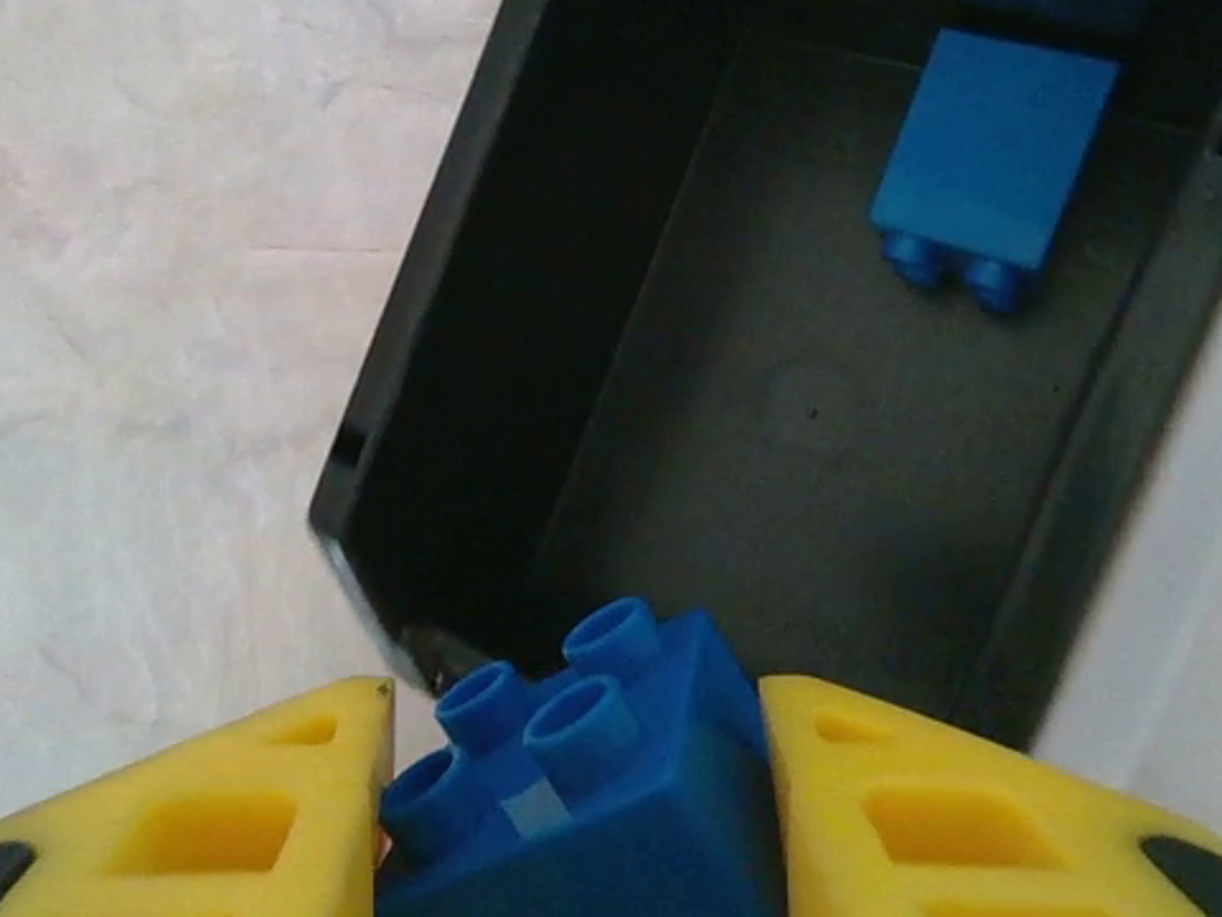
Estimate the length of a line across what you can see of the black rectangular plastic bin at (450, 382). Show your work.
Physical span ≈ 11.9 cm
Opposite edges: (463, 110), (1179, 386)
Apparent span = sqrt((1179 - 463)^2 + (386 - 110)^2) = 767 px
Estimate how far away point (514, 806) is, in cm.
7.6
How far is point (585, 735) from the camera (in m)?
0.075
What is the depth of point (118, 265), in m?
0.334
